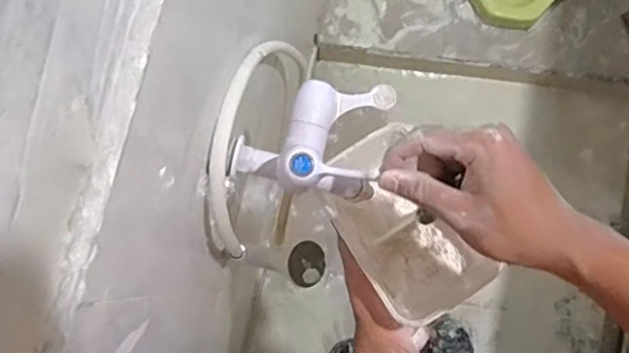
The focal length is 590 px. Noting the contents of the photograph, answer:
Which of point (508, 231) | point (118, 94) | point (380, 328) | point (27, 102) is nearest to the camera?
point (27, 102)

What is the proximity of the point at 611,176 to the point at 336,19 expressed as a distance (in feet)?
2.37

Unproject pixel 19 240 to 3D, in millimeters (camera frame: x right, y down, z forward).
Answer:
(-114, 25, 226)

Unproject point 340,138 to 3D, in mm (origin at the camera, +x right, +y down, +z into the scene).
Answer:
(60, -89, 1365)

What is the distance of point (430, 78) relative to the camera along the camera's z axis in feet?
4.50

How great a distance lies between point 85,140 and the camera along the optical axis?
265 millimetres

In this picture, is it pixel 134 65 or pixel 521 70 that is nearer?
pixel 134 65

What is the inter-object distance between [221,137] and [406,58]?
0.95 meters

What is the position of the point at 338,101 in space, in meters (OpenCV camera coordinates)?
(0.021, -0.066, 0.514)

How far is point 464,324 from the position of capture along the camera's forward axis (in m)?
1.34

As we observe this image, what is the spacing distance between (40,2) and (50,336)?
0.484 ft

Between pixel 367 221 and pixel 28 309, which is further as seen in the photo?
pixel 367 221

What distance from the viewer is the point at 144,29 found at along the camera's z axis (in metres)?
0.29

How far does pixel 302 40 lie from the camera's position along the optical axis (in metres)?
1.32

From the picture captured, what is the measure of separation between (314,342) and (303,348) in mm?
28

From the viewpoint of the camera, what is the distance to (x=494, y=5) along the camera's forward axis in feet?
4.42

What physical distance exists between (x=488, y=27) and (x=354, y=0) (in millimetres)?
317

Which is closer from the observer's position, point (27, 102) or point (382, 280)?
point (27, 102)

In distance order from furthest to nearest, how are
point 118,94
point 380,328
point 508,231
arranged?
point 380,328
point 508,231
point 118,94

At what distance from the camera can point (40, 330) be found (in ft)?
0.85

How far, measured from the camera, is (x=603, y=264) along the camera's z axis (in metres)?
0.37

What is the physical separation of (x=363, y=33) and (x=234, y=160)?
937 millimetres

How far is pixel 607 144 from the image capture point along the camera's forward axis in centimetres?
133.7
